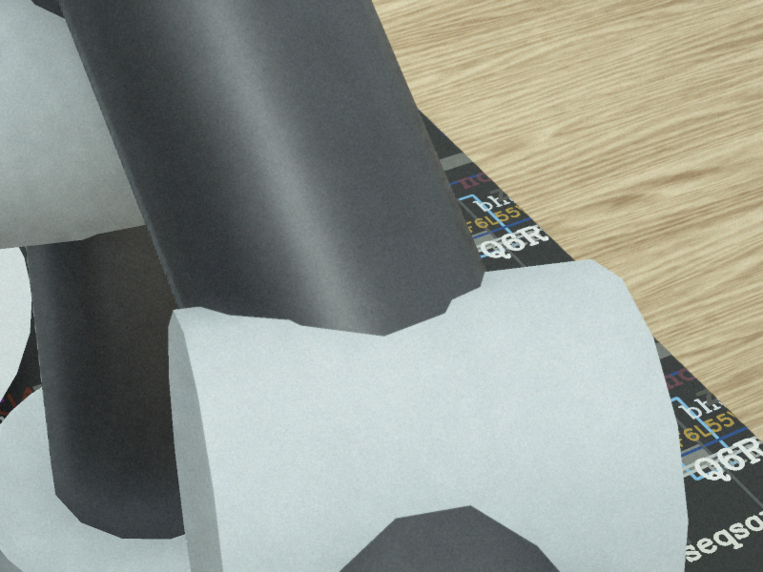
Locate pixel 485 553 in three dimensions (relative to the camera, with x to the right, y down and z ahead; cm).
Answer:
(2.2, 5.6, 36.5)

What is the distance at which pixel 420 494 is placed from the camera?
368 mm

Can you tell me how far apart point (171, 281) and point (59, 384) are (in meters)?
0.149

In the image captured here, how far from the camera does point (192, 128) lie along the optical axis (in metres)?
0.398

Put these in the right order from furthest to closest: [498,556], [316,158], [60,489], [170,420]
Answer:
[60,489]
[170,420]
[316,158]
[498,556]

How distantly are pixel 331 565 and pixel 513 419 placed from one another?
0.050 m

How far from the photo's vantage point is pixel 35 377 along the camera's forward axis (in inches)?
27.40

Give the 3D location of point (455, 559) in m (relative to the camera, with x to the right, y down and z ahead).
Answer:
(0.015, 0.056, 0.362)

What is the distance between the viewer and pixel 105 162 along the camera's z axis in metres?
0.471

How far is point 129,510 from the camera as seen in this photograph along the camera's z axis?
22.78 inches

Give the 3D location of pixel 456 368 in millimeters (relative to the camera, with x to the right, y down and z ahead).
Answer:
(16, 18, 378)

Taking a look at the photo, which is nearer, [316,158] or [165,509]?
[316,158]

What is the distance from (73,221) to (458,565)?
0.178m

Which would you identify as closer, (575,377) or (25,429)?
(575,377)

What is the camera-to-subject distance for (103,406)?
1.803 feet

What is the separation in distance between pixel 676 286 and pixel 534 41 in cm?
56.2

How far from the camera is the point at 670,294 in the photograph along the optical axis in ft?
6.976

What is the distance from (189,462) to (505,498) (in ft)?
0.265

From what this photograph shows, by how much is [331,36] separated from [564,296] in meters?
0.080

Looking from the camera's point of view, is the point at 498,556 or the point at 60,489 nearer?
the point at 498,556

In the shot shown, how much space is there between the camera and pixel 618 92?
2457 mm

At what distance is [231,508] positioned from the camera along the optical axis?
0.360 metres

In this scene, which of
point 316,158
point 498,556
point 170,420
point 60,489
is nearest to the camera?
point 498,556
